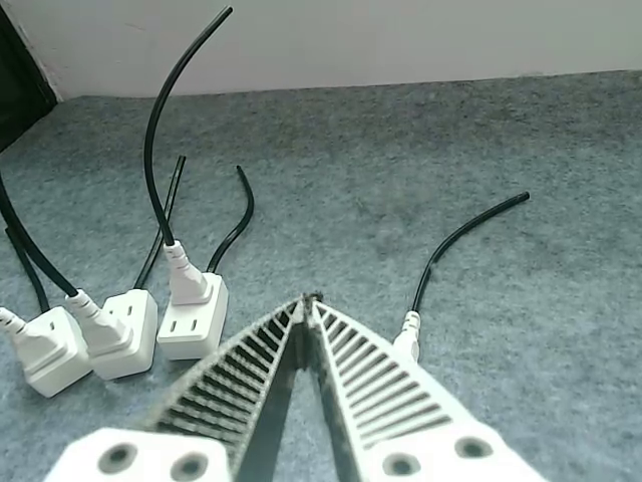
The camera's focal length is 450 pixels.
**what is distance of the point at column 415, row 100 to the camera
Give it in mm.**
408

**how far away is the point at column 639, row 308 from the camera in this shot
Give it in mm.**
230

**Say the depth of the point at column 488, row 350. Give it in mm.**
228

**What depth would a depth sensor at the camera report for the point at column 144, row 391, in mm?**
246

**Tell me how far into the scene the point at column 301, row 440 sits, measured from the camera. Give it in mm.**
213

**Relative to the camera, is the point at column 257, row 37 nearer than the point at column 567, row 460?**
Nope.

